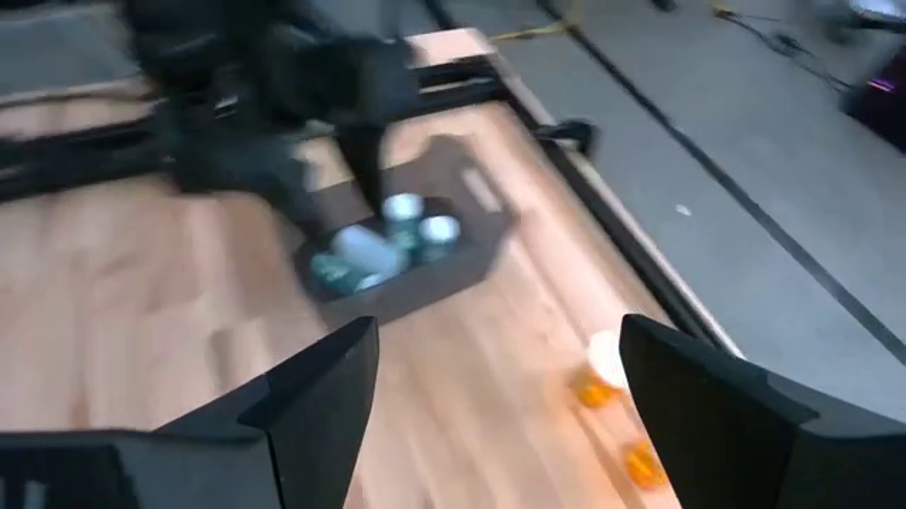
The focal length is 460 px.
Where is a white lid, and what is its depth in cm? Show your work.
Position in the image: (439, 228)
Edges: (419, 229), (459, 229)
Size in pixels = 459 - 419 = 40 px
Real size ~ 3.5 cm
Distance = focal length * real size / size in pixels = 460 * 3.5 / 40 = 40.2 cm
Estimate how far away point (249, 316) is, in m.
0.407
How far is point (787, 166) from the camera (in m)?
1.949
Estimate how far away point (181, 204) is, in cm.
47.0
